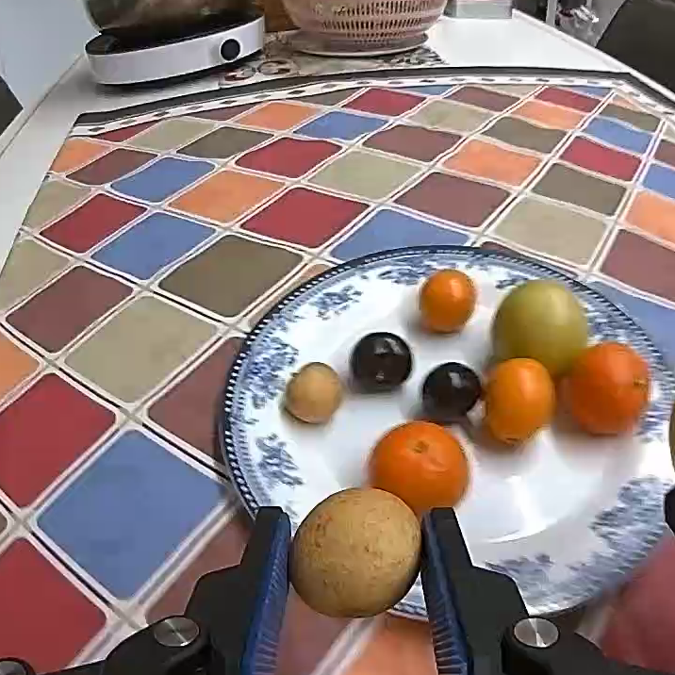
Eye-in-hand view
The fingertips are 87 millimeters off the table.
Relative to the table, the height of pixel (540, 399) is 27 millimeters.
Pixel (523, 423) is 21 millimeters above the table.
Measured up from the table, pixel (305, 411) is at 15 millimeters.
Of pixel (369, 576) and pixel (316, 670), pixel (316, 670) is lower.
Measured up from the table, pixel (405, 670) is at 0 millimeters.
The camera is 205 millimeters above the table.
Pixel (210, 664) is 120 millimeters above the table.
